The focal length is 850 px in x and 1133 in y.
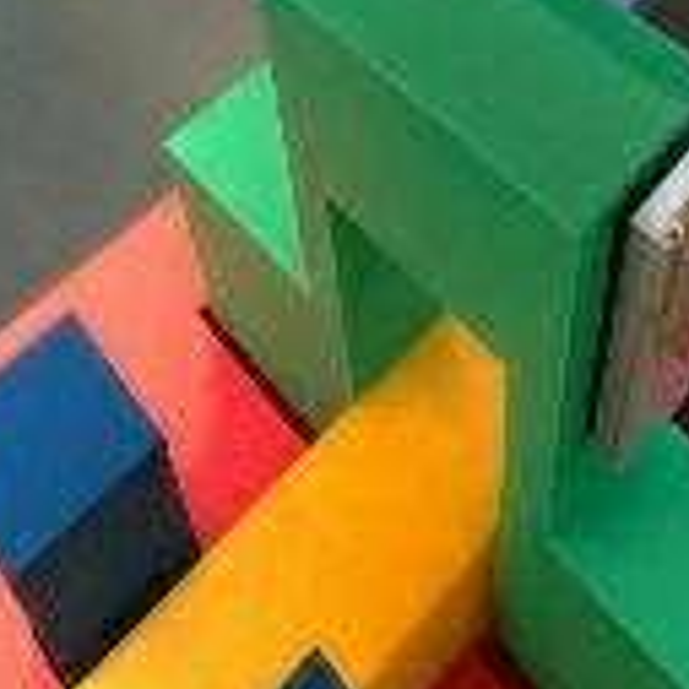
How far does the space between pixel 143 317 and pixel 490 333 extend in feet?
0.426

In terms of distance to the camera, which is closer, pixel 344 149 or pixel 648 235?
pixel 648 235

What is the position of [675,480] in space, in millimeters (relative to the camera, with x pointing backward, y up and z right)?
(-146, -18, 59)

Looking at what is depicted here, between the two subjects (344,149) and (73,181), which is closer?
(344,149)

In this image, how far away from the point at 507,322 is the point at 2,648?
5.13 inches

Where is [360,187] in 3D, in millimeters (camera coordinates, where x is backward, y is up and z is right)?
(-139, 19, 3)

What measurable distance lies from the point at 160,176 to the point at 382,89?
229 millimetres

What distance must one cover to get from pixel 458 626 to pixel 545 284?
78 millimetres

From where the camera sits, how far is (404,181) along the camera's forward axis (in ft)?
0.417

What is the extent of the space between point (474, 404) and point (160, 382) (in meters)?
0.087

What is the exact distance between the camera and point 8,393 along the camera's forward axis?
15.1 cm

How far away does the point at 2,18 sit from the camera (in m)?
0.390

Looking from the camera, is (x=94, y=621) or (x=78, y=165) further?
(x=78, y=165)

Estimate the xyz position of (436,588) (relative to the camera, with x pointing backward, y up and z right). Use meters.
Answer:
(-0.156, -0.035, 0.017)

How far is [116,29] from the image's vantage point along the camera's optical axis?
381 millimetres

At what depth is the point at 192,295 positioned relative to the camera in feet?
0.771

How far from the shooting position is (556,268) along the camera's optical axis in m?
0.106

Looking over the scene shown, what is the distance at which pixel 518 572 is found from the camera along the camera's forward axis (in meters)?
0.158

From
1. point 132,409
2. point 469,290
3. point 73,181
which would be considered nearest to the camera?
point 469,290

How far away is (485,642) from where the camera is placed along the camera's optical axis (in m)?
0.215

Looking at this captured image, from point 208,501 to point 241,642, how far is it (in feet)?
0.171

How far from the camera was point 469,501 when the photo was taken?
165 mm

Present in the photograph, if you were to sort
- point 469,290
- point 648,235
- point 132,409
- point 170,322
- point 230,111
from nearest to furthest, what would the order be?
point 648,235 → point 469,290 → point 132,409 → point 230,111 → point 170,322
